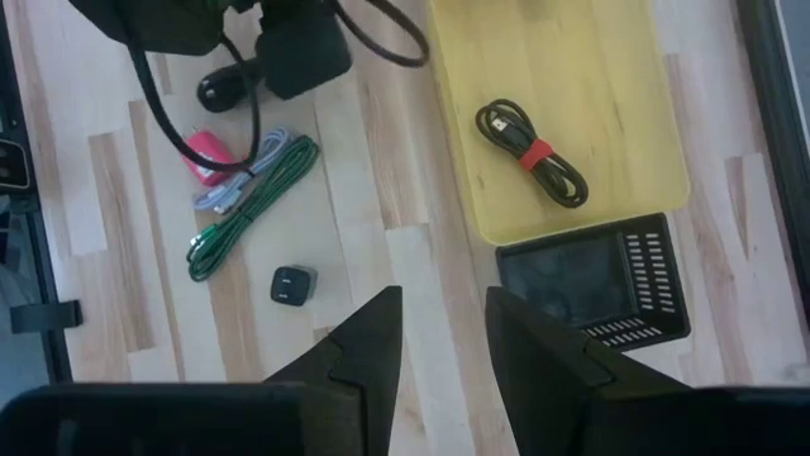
<question>Please give the three-axis offset from the jaws to the yellow bin at <561, 56>.
A. left: 146 millimeters, then down: 76 millimeters, then forward: 353 millimeters
B. right: 146 millimeters, then up: 76 millimeters, then forward: 353 millimeters
C. left: 146 millimeters, then up: 76 millimeters, then forward: 353 millimeters
D. right: 146 millimeters, then down: 76 millimeters, then forward: 353 millimeters</question>
<answer>B</answer>
<question>Are my finger tips less than 200 millimeters off from the tiny black cube at <294, 279>?
A. Yes
B. No</question>
<answer>B</answer>
<question>hmm, the pink plug charger at <206, 145>... left of my hand or right?
A. left
B. right</question>
<answer>A</answer>
<question>By how much should the gripper move forward to bring its tips level with the pink plug charger at <206, 145>?
A. 272 millimeters
B. 599 millimeters</question>
<answer>A</answer>
